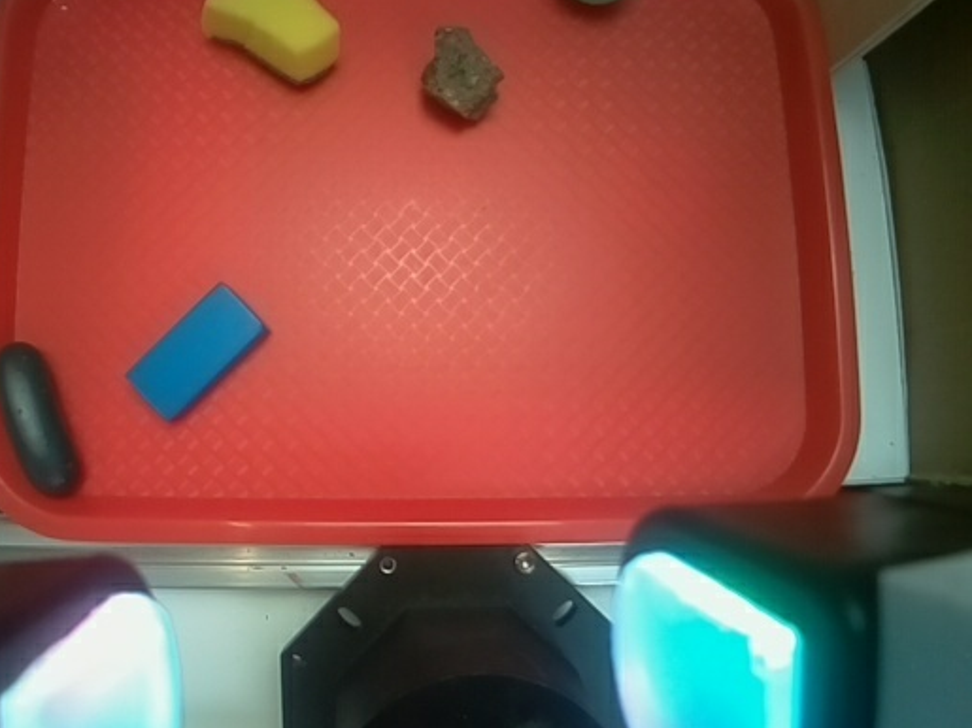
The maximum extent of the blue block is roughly 3 inches.
